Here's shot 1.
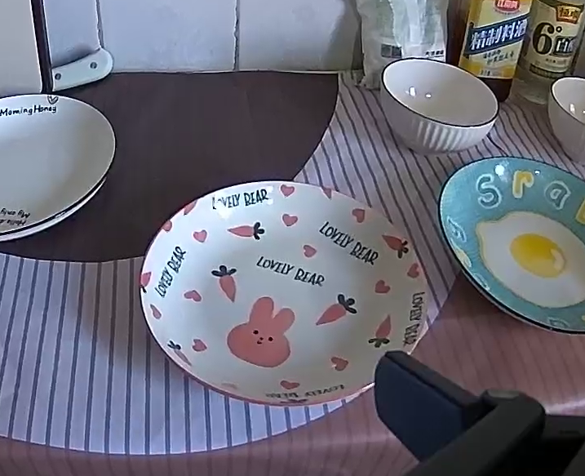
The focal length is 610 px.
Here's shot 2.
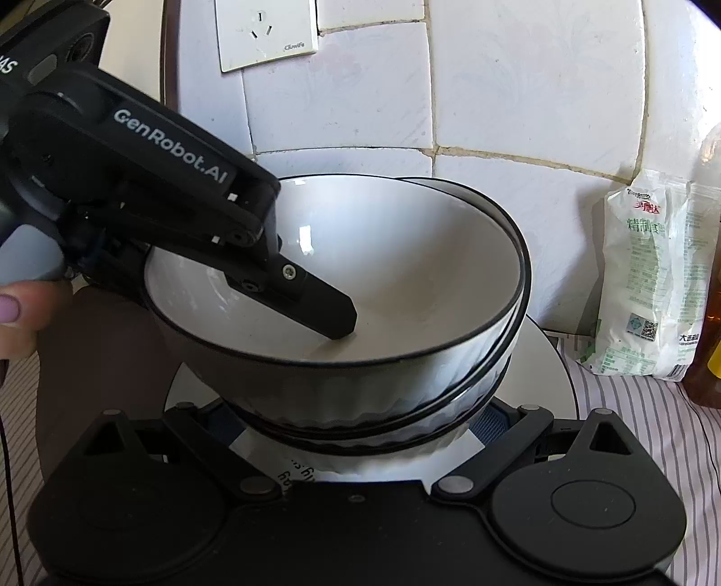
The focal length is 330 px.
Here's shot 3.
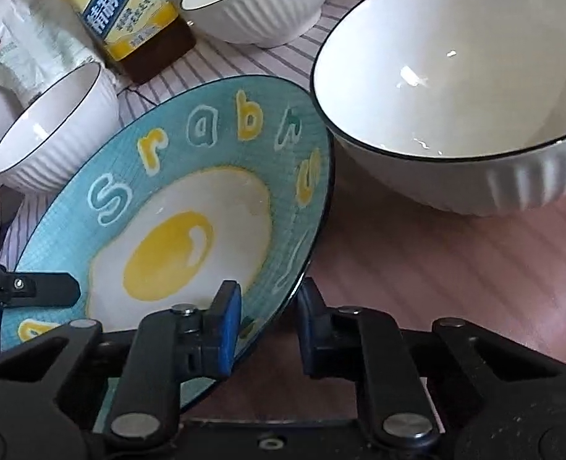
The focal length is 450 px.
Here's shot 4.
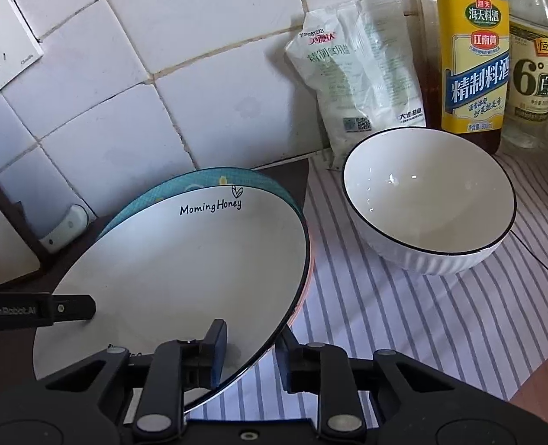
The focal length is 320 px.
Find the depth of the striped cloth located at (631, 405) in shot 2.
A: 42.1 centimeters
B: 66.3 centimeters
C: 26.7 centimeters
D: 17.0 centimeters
D
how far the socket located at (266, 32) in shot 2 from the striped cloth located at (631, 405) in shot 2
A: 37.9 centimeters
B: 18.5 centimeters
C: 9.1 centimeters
A
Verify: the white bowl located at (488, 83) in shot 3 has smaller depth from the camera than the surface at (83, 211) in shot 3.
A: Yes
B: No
A
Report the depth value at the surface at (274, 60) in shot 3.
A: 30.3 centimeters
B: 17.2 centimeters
A
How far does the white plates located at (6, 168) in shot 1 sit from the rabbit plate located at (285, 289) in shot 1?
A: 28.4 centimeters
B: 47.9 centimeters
A
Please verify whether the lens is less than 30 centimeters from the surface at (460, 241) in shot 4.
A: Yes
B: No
A
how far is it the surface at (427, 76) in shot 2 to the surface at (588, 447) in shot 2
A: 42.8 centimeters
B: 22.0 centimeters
B
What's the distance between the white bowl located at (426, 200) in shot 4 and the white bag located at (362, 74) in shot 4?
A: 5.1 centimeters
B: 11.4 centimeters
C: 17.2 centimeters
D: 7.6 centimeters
B
